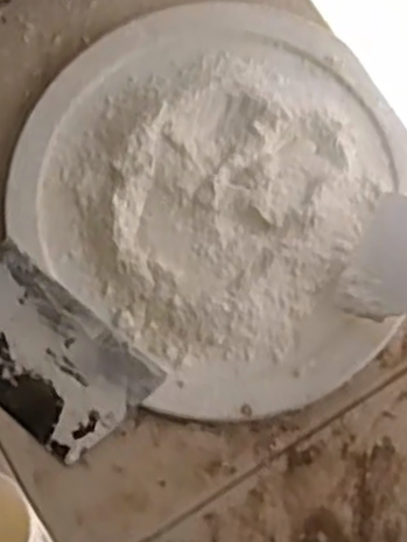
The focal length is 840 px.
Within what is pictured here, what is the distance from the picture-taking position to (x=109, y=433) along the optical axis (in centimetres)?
58.7

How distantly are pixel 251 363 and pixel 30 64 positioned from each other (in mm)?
287

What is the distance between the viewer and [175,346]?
593 millimetres

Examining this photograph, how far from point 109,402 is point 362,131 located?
267mm

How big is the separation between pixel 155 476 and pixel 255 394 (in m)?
0.090

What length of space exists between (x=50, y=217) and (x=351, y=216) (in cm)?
21.8

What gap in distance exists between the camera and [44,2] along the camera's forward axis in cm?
66.1

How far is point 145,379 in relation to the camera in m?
0.572

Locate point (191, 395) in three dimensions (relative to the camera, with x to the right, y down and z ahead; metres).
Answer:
(-0.008, 0.084, 0.580)

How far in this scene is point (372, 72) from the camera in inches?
25.43

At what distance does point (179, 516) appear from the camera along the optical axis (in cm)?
58.9

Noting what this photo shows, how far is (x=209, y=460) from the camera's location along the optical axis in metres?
0.593

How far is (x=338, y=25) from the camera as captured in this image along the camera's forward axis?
0.654m

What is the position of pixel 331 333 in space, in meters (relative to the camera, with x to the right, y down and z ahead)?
(0.090, 0.044, 0.589)

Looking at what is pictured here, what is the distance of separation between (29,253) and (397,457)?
297 mm

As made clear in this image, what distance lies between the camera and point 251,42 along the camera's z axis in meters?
0.629

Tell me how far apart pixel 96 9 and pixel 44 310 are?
24.5 cm

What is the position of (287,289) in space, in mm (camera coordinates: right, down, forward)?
(59, 13, 584)
